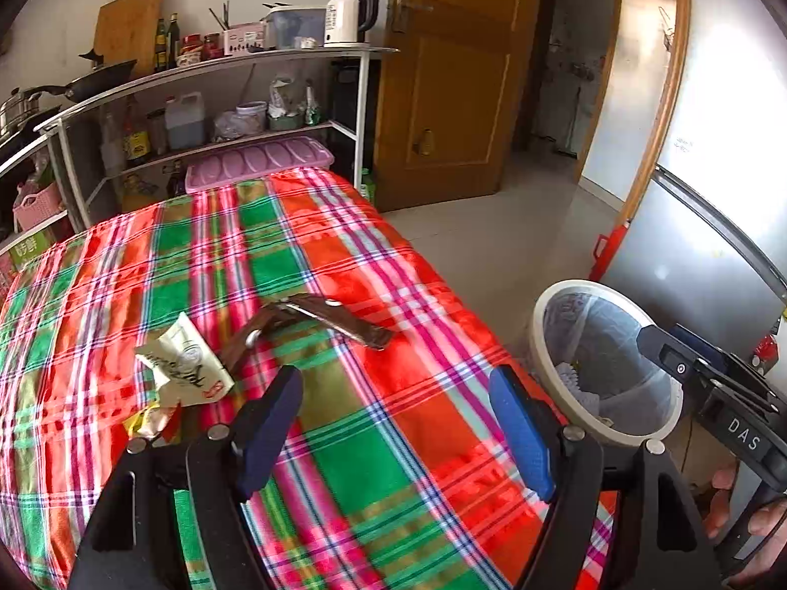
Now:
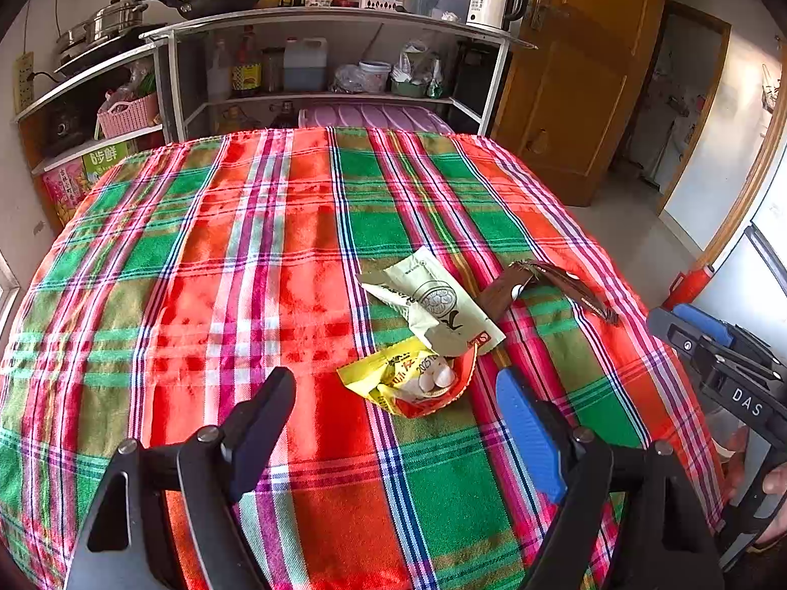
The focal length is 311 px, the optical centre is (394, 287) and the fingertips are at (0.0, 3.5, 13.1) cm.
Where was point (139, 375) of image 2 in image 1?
[37, 437]
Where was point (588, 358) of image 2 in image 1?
[342, 391]
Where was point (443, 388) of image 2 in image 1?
[160, 432]
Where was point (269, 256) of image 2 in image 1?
[98, 340]
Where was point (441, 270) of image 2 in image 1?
[193, 331]
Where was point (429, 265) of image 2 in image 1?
[185, 328]
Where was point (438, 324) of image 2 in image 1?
[169, 381]
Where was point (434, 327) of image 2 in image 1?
[165, 384]
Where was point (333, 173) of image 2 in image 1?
[151, 252]
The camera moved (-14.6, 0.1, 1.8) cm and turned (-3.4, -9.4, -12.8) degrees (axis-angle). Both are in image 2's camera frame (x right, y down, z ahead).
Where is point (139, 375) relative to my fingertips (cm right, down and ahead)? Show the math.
In image 1: (37, 437)
Lens distortion: too large to triangulate
Depth ≈ 12.3 cm
Right of the camera ≈ -14.0 cm
Down from the camera ≈ 4.8 cm
From the fingertips = (right, down, depth) − fingertips = (-14.0, 4.8, 12.3) − (0.0, 3.5, 13.1) = (-14.0, 1.3, -0.8) cm
Would the fingertips close on that exact spot? no
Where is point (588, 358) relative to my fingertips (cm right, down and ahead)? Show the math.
In image 1: (342, 391)
Lens distortion: too large to triangulate
Depth ≈ 17.7 cm
Right of the camera ≈ 13.1 cm
Down from the camera ≈ 4.8 cm
From the fingertips = (right, down, depth) − fingertips = (13.1, 4.8, 17.7) − (0.0, 3.5, 13.1) = (13.1, 1.3, 4.6) cm
Would the fingertips close on that exact spot? no
